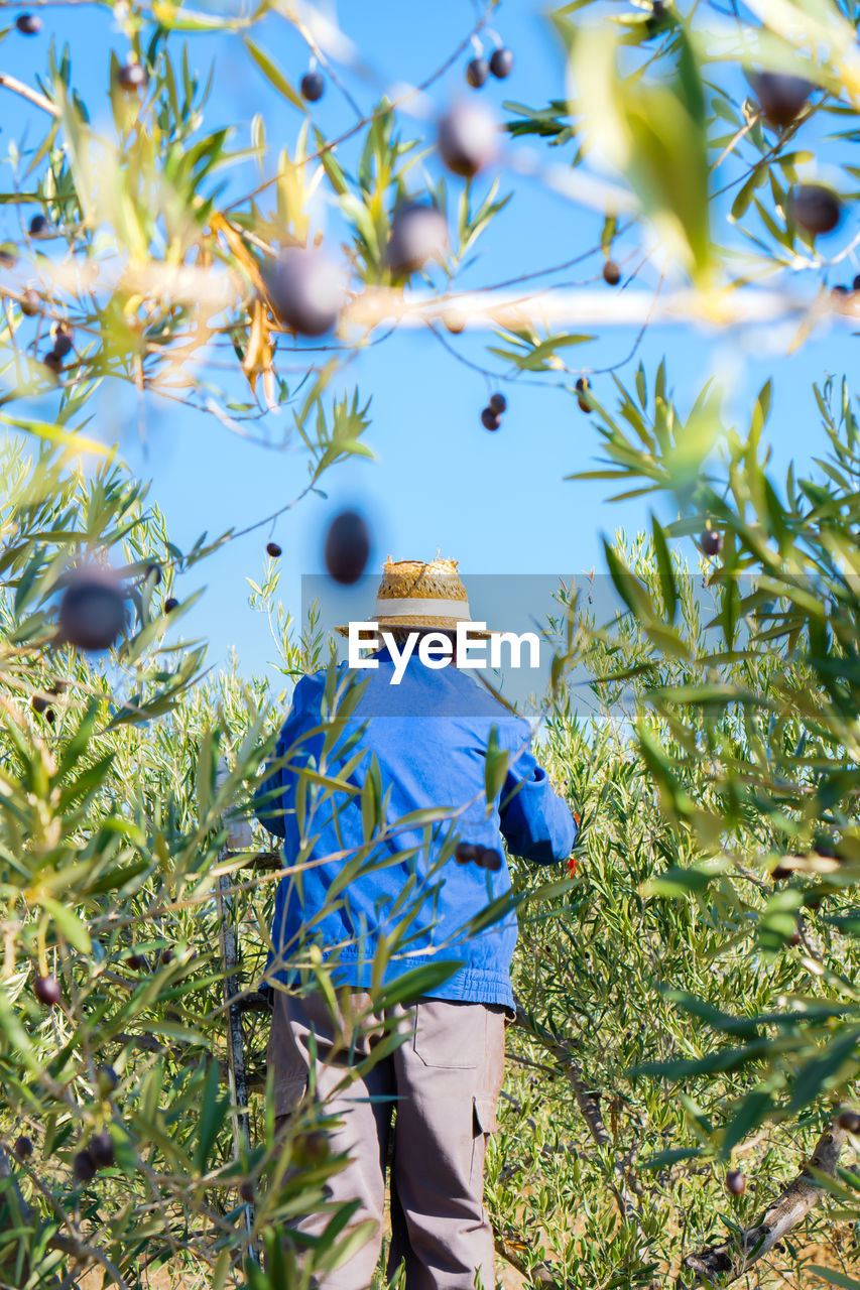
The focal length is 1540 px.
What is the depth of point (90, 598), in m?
1.835
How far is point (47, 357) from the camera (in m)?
1.819
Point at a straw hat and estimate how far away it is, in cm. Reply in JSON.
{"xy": [421, 598], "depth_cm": 332.0}
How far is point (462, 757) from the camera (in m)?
3.144
